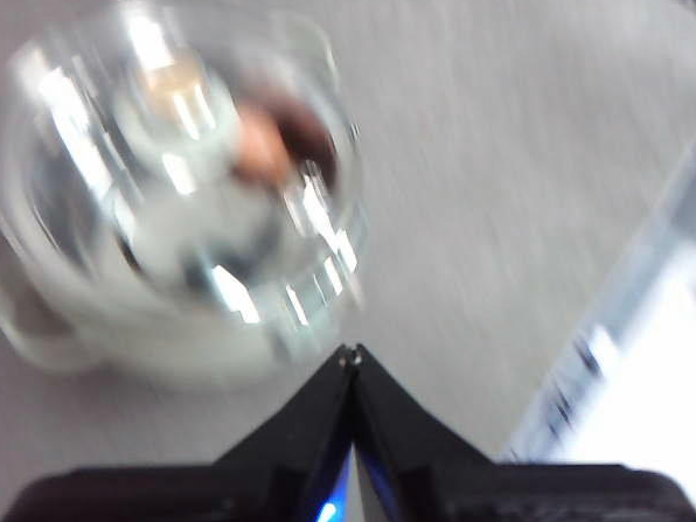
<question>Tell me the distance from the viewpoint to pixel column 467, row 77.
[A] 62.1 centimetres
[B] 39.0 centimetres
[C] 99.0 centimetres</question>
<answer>[A]</answer>
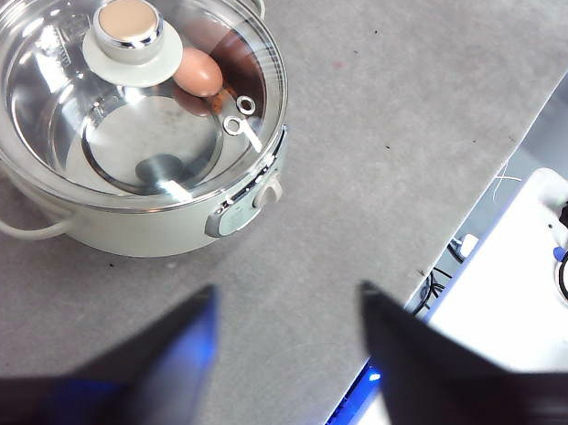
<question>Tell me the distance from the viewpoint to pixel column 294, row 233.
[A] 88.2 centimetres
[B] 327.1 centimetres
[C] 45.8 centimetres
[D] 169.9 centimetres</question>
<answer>[C]</answer>
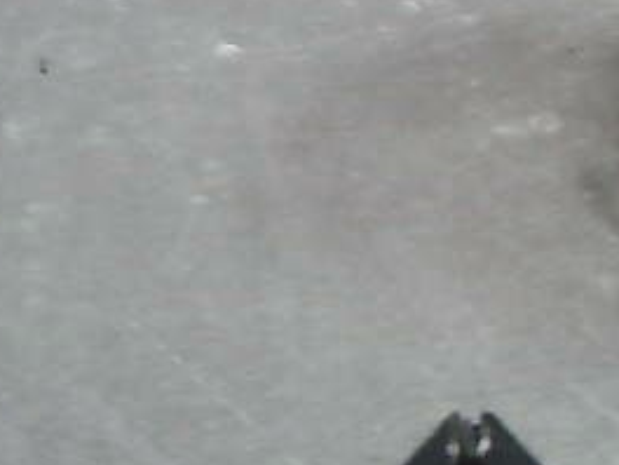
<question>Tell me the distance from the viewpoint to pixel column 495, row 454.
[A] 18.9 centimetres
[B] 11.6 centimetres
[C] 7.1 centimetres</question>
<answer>[B]</answer>
